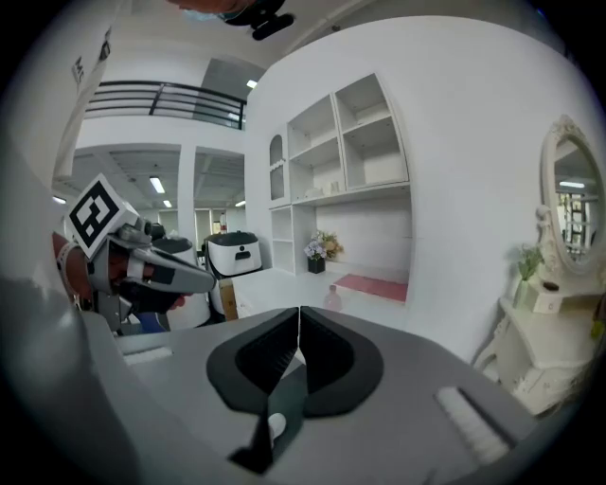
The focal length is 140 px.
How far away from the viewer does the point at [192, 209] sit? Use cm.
Depth: 149.2 cm.
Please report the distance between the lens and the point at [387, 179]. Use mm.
694 mm, roughly.
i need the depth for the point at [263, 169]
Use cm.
The depth is 153.0 cm.
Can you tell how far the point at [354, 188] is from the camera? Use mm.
It's 614 mm away.
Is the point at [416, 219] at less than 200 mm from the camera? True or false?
false
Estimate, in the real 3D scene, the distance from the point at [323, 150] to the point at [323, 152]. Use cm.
roughly 3.6 cm
